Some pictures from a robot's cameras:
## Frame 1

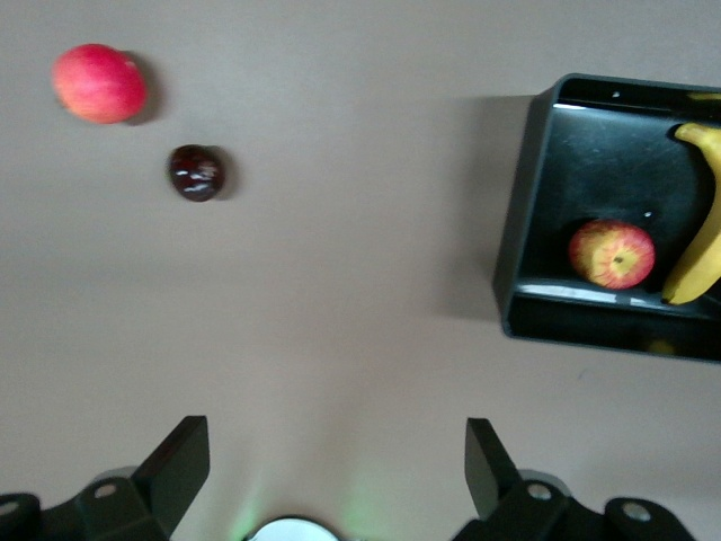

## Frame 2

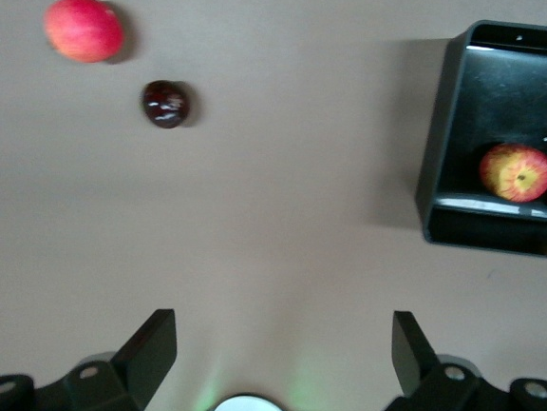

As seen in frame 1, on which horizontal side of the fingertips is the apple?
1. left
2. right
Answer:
2. right
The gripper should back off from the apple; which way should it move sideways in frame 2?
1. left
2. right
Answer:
1. left
